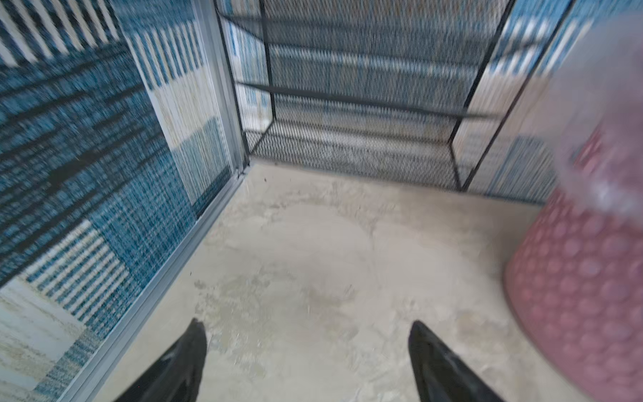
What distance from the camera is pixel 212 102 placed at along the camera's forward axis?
432 millimetres

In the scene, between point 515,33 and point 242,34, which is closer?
point 515,33

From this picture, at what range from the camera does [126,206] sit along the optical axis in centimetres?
30.0

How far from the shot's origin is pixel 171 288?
1.002 ft

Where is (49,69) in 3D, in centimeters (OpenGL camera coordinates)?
(-24.9, 11.3, -20.0)

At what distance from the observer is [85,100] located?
0.232 metres

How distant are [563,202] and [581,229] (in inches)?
1.15

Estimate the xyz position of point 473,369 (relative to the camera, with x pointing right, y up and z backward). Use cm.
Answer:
(15.7, -16.3, -26.4)

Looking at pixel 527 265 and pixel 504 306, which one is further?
pixel 504 306

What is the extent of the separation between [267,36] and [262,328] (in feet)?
1.308

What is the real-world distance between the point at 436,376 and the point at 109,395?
31.4cm

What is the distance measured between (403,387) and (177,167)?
1.330 ft

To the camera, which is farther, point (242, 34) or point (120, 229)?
point (242, 34)

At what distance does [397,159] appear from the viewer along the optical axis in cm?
46.3

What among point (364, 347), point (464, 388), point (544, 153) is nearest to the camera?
point (464, 388)

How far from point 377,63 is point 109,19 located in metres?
0.345

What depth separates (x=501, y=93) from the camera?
376mm

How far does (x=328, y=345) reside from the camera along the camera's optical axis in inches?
10.67

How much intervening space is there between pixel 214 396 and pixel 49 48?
13.43 inches

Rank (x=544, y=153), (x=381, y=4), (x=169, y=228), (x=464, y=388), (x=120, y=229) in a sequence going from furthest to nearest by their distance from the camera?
(x=544, y=153), (x=169, y=228), (x=381, y=4), (x=120, y=229), (x=464, y=388)

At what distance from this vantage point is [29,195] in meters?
0.203

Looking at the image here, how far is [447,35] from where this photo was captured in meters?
0.331

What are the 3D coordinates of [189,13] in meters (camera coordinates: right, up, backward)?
(-0.198, 0.264, -0.342)
